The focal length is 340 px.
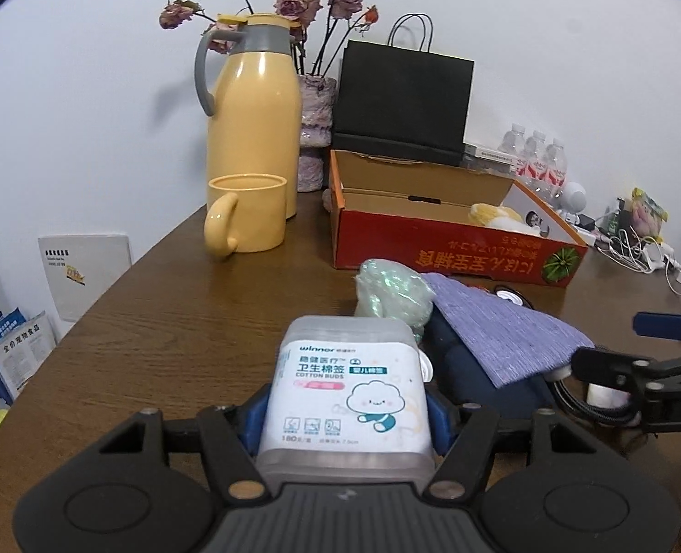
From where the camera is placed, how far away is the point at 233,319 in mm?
267

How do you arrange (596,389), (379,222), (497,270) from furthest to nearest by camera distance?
(497,270) > (379,222) > (596,389)

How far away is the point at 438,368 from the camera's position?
0.207 metres

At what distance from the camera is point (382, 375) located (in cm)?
12.2

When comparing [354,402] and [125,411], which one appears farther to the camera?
[125,411]

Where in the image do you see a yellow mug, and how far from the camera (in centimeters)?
(246,217), 36.3 centimeters

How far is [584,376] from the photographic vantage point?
0.478ft

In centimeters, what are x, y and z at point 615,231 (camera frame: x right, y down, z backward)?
(77.6, -15.2, -72.9)

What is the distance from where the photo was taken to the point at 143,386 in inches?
7.44

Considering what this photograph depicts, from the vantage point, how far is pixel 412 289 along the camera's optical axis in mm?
235

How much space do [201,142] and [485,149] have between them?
62.4cm

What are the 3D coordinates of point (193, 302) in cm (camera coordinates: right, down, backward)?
(-13.1, 2.1, -28.2)

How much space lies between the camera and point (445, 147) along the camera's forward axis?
2.034ft

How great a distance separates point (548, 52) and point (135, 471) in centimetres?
98.0

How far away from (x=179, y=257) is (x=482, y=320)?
12.67 inches

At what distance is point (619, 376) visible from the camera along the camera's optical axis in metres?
0.122

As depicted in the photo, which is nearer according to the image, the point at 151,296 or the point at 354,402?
the point at 354,402

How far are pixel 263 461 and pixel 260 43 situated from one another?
0.480 m

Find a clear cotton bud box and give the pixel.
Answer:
(348, 385)
